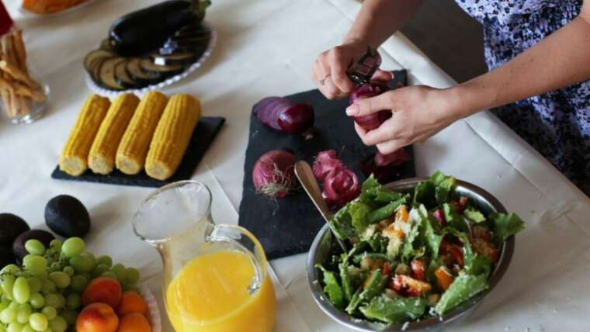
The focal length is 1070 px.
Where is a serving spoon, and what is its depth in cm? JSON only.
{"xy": [315, 195], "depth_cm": 149.5}
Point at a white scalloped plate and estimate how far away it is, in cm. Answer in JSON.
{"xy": [164, 82], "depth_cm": 192.1}
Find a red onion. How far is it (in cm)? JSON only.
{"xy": [285, 115], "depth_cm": 170.2}
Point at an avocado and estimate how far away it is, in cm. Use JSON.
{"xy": [67, 216], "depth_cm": 163.9}
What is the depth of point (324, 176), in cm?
158.0
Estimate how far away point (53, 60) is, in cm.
208.2
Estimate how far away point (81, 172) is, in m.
1.770
